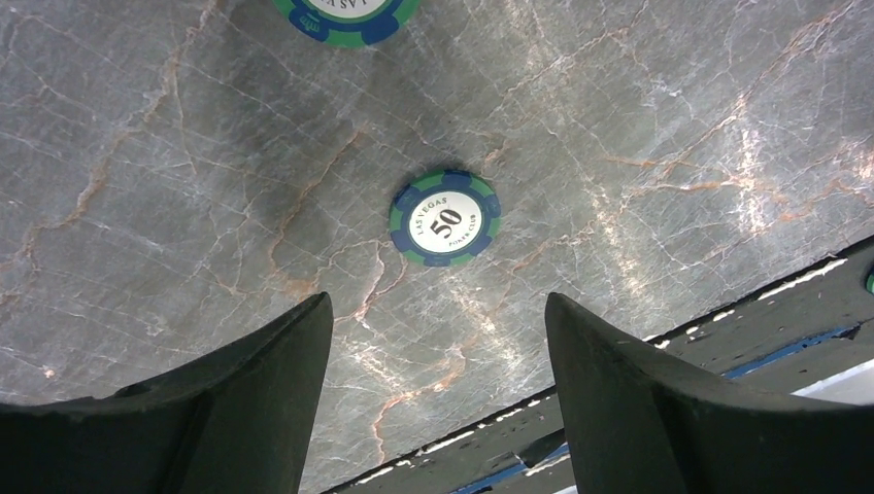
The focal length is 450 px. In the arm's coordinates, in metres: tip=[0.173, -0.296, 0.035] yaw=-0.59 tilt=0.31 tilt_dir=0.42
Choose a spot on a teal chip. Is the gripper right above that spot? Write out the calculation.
Teal chip: at (444, 218)
Where the gripper would land: (427, 261)
Error right in the picture ≈ 0.007 m
Error up in the picture ≈ 0.019 m
Picture right, in the arm's axes = (cos(yaw), sin(yaw)) = (cos(-0.59), sin(-0.59)) = (0.831, -0.556)
Picture up, in the arm's axes = (-sin(yaw), cos(yaw)) = (0.556, 0.831)
Move = error right · picture right + error up · picture up = 0.007 · (0.831, -0.556) + 0.019 · (0.556, 0.831) = (0.016, 0.012) m
Goal = tip + move = (0.173, -0.296) + (0.016, 0.012) = (0.189, -0.284) m
Length of the move = √(0.016² + 0.012²) = 0.02000 m
Lined up (within 0.02 m)? 0.02000 ≥ 0.02, so no
